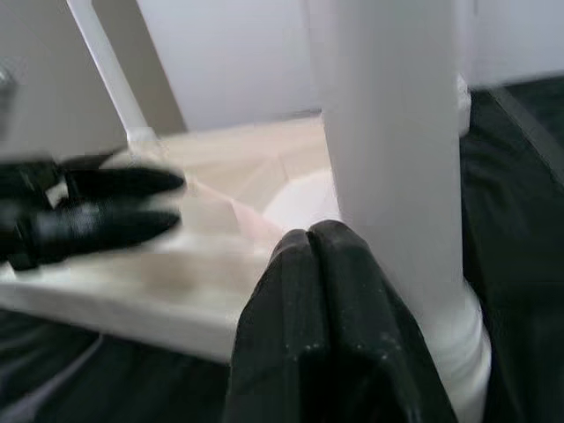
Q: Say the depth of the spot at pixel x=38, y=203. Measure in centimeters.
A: 18.2 cm
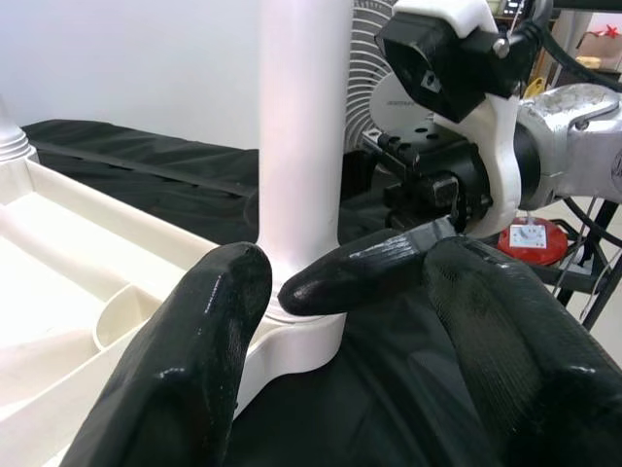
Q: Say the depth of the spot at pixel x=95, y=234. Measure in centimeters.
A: 26.0 cm
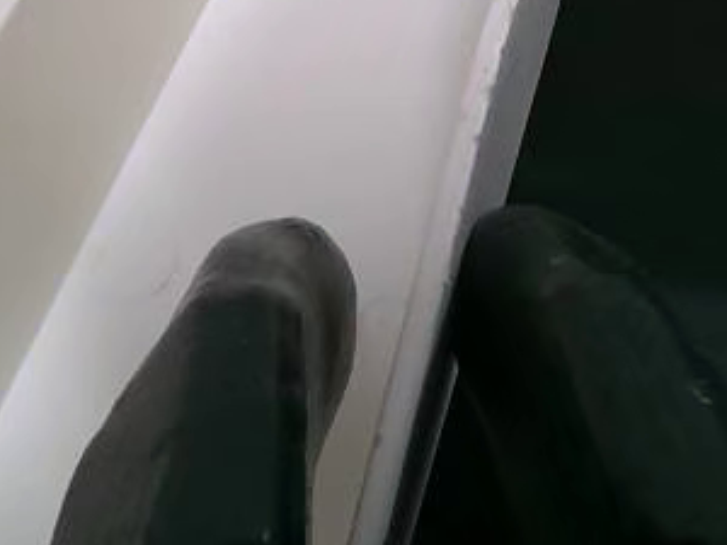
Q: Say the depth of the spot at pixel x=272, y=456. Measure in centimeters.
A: 6.4 cm
